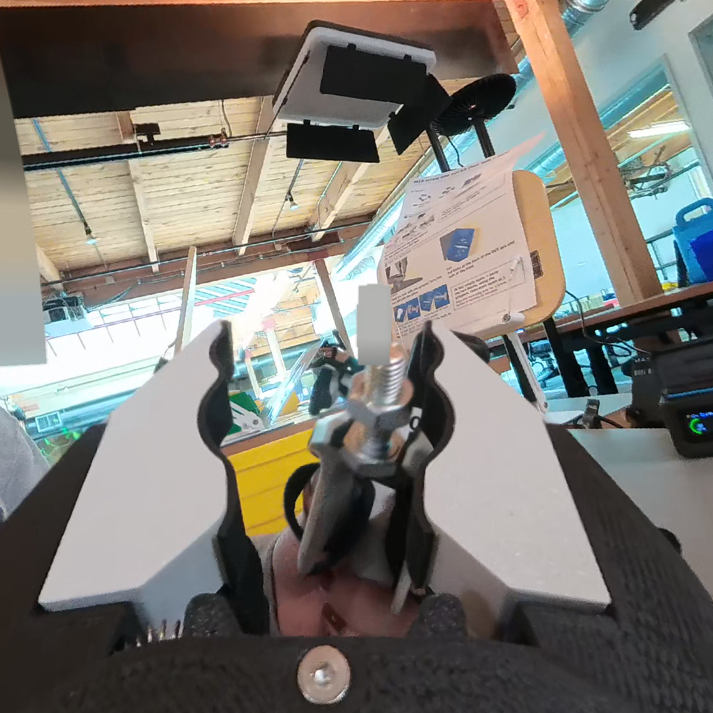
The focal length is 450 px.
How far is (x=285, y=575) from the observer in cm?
23.7

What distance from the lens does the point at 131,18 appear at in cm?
226.4

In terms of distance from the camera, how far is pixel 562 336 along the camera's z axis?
2.19 meters

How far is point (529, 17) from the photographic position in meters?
2.90

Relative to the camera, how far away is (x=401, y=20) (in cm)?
281.9

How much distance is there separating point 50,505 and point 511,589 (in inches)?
2.88

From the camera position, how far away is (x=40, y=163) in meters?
3.19

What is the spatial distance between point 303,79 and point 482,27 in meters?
2.97

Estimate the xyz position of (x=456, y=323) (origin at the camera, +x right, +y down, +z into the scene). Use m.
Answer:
(0.161, -0.054, 0.749)

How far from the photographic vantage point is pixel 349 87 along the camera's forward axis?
812 mm

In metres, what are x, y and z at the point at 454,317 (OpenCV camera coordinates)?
(0.158, -0.064, 0.752)

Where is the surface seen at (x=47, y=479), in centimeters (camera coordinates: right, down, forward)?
(-5.5, 2.2, 7.6)

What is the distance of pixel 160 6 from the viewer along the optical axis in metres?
2.30

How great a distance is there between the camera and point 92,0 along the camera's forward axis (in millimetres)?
2066

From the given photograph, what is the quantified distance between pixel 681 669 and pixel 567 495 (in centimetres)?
2.6

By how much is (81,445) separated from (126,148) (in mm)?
4123
